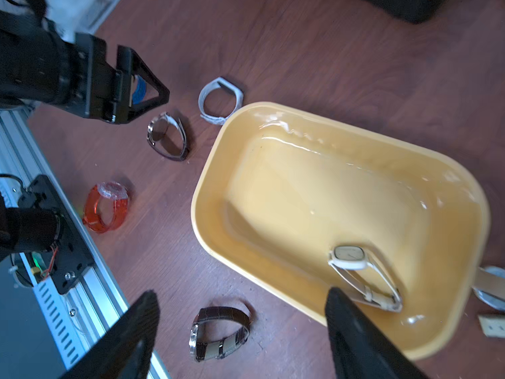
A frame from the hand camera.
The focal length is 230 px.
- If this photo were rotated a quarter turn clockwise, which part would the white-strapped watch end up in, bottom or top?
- Bottom.
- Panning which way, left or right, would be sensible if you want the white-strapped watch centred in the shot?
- Right.
